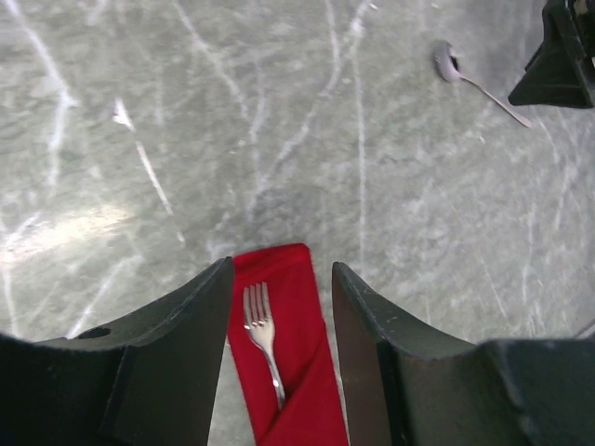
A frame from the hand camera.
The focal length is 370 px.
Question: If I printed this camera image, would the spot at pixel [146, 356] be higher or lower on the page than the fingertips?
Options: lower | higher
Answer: lower

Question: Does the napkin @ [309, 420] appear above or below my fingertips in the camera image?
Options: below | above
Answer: below

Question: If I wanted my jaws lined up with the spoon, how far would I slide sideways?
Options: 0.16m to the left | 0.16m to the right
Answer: 0.16m to the right

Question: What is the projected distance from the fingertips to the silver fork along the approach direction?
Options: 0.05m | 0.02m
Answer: 0.05m

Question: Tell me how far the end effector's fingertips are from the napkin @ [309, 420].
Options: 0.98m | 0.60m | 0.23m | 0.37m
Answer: 0.23m

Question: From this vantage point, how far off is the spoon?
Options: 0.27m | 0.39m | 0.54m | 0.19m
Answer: 0.39m

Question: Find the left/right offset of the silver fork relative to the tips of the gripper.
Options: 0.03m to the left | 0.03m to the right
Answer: 0.03m to the left

